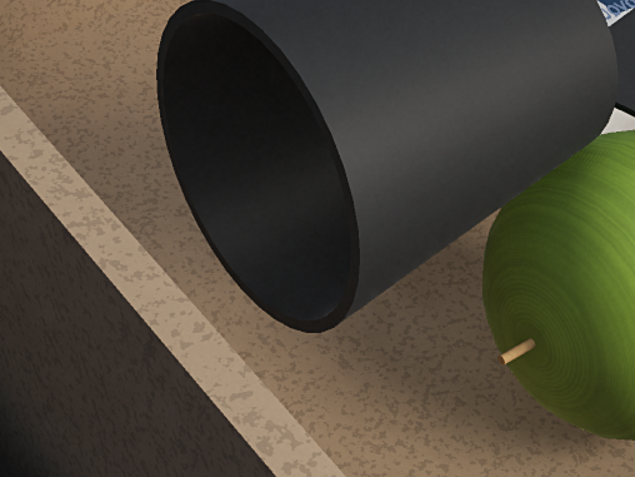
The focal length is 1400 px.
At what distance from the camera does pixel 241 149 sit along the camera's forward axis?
342 mm

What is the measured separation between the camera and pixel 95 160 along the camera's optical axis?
0.44m

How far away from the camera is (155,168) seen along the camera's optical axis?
1.432 feet

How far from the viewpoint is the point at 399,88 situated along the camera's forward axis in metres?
0.28

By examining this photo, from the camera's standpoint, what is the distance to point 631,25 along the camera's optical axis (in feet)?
1.24

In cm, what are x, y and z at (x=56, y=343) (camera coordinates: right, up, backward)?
(-5.1, -2.0, -27.6)

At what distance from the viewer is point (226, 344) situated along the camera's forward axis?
23.1 centimetres

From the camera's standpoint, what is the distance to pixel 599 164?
1.105ft

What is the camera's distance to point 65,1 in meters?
0.48

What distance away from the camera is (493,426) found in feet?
1.23
